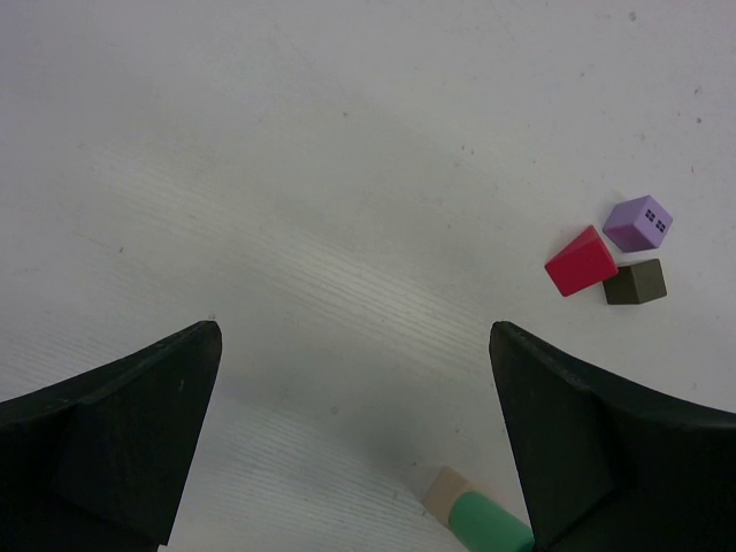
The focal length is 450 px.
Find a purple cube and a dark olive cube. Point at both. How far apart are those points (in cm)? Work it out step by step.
Purple cube: pixel (637, 224), depth ≈ 32.2 cm
Dark olive cube: pixel (637, 284), depth ≈ 31.9 cm
Offset in the image plane ≈ 4.3 cm
Depth offset = 32.2 - 31.9 = 0.3 cm
Straight-line distance = √(offset in the image plane² + depth offset²) = √(4.3² + 0.3²) = 4.3 cm
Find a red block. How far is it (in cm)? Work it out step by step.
Pixel: (583, 263)
Edge pixels: (554, 282), (606, 247)
Apparent size = √((606 - 554)² + (282 - 247)²) = 63 px
True size ≈ 4.3 cm
Depth = focal length · true size / apparent size = 450 · 4.3 / 63 = 30.7 cm
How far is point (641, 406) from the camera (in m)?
0.076
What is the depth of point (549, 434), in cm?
10.0
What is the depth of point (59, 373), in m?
0.227
